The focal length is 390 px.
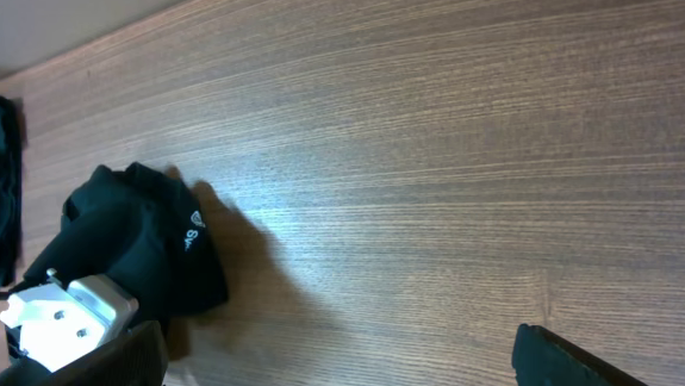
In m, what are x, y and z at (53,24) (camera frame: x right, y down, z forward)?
(-0.341, -0.199, 0.460)

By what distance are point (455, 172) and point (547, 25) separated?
0.382 feet

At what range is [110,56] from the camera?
1.549 ft

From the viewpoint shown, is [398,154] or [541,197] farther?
[398,154]

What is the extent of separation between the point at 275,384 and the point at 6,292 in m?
0.450

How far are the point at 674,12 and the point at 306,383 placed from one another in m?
0.364

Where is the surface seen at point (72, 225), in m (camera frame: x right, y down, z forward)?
(-0.220, 0.027, 0.314)

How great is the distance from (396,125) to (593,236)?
155mm

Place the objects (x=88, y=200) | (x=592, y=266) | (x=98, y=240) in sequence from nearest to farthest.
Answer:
(x=592, y=266), (x=98, y=240), (x=88, y=200)

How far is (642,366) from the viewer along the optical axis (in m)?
0.222

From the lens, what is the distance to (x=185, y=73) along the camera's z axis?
413 millimetres

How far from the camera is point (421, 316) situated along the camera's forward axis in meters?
0.282

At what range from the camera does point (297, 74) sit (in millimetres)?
349

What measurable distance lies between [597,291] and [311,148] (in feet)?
0.766

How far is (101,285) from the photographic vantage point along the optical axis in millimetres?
273

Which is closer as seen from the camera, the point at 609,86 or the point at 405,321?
the point at 609,86

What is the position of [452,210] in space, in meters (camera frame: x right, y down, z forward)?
(0.080, 0.013, 0.279)

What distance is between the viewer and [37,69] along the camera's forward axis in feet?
1.780

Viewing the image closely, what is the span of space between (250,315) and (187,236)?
9.0 centimetres

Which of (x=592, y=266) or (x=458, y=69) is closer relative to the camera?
(x=592, y=266)

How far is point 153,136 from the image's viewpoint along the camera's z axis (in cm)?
42.6

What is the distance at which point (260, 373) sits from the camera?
33.8cm

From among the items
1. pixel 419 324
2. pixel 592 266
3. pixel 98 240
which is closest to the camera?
pixel 592 266
